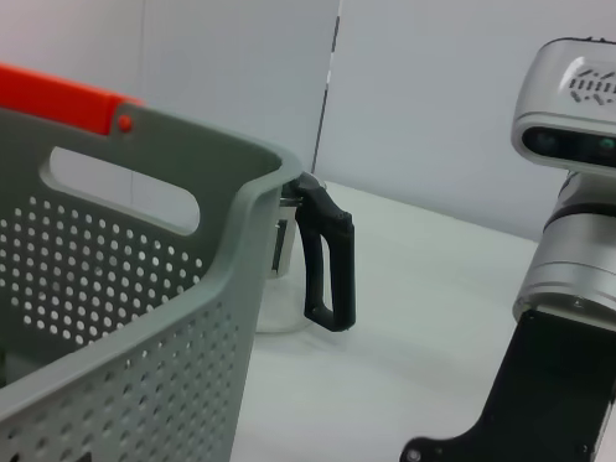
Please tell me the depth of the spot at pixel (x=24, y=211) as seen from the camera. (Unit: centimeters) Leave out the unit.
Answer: 45.4
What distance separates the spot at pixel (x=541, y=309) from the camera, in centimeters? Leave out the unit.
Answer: 33.9
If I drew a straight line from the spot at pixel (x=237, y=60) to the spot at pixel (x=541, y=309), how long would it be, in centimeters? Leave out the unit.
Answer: 50.0
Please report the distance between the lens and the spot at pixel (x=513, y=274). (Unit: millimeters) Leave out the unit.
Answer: 794
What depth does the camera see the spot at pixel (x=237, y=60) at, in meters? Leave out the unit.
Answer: 0.760
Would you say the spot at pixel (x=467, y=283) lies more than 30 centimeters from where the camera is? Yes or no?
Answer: yes
